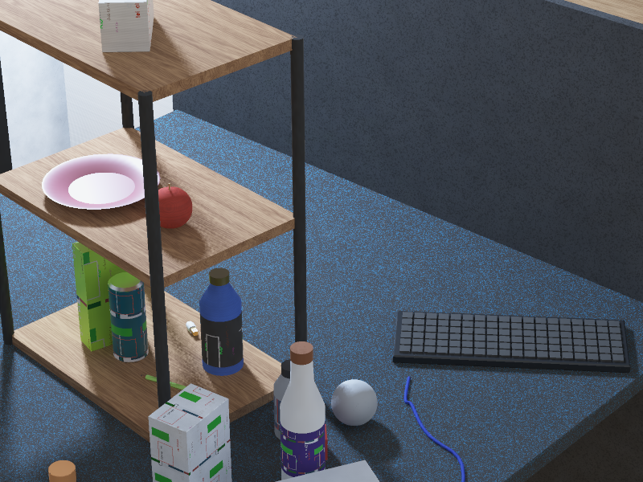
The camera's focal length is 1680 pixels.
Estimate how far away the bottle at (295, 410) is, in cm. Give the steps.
Actual span ≈ 5.8 cm
Opposite edges: (279, 411), (324, 410)
Apparent span = √((324 - 279)² + (411 - 410)²) = 45 px
Depth = focal length · actual span / apparent span = 1680 · 5.8 / 45 = 216.5 cm
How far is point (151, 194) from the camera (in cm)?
214.9
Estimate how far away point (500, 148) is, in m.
2.795
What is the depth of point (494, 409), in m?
2.461
